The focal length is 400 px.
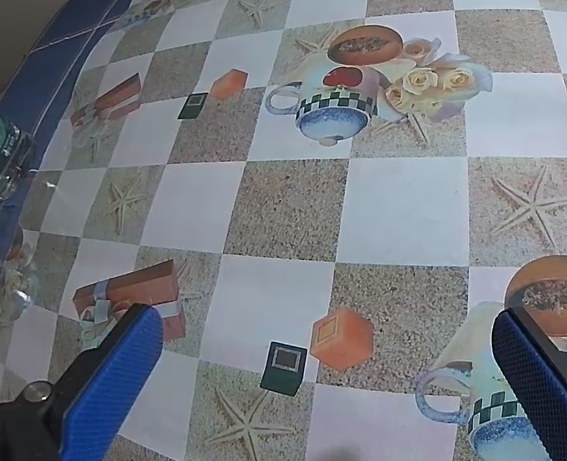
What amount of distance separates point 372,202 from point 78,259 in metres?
0.219

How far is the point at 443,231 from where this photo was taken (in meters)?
0.187

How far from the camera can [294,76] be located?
265mm

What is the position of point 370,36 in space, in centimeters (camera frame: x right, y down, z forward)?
(6.0, -13.7, 25.4)

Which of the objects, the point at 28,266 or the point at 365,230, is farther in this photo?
the point at 28,266

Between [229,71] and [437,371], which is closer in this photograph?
[437,371]

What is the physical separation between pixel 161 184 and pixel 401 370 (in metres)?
0.197

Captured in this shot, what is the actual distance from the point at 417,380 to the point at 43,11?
87.3 centimetres

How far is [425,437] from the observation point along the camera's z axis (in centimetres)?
15.3

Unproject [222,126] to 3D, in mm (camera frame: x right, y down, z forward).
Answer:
(-43, -72, 271)

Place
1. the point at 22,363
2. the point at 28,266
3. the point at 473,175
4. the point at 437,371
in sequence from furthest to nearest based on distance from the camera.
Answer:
the point at 28,266
the point at 22,363
the point at 473,175
the point at 437,371

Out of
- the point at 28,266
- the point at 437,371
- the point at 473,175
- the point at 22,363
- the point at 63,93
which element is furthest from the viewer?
the point at 63,93

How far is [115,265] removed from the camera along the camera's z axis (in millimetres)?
258

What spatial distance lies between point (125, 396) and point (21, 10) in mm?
891

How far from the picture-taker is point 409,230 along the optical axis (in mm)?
194

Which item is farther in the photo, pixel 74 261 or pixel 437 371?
pixel 74 261

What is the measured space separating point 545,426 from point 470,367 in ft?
0.302

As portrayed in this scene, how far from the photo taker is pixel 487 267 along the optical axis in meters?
0.172

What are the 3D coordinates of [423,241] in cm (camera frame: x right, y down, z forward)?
(6.9, 0.6, 18.9)

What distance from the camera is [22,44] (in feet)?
2.339

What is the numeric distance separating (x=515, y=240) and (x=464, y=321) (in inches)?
1.86

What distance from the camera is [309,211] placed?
21.9 centimetres

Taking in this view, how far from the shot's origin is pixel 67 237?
11.43 inches
